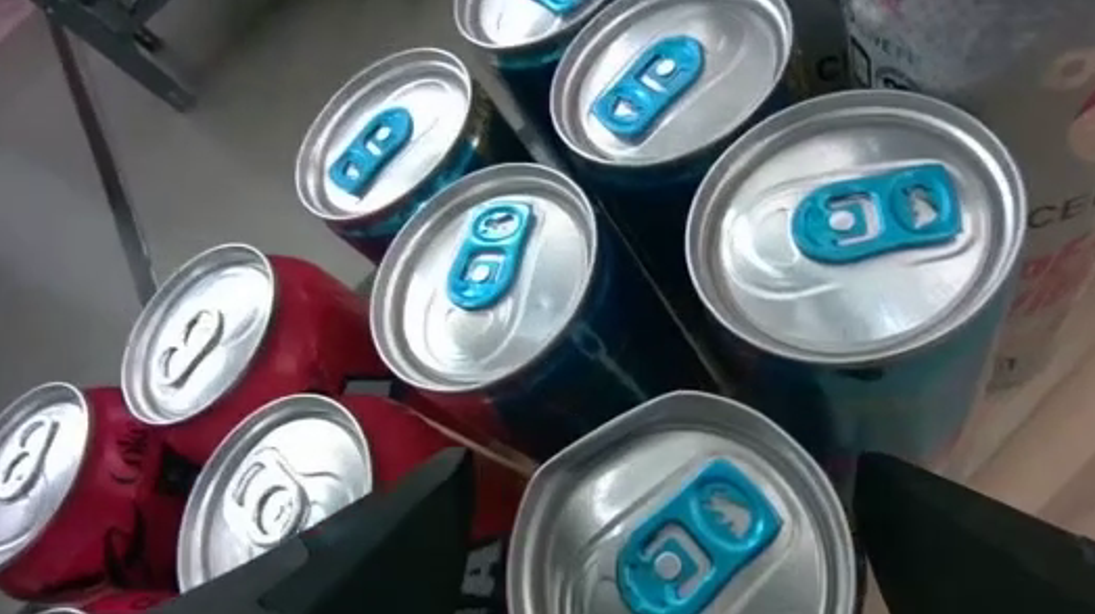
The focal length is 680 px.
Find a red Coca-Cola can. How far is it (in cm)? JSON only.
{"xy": [251, 331], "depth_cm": 17.5}
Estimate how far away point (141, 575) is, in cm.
18.7
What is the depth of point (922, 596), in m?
0.087
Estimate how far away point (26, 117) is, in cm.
295.9
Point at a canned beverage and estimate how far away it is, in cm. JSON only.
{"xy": [410, 128], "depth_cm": 16.0}
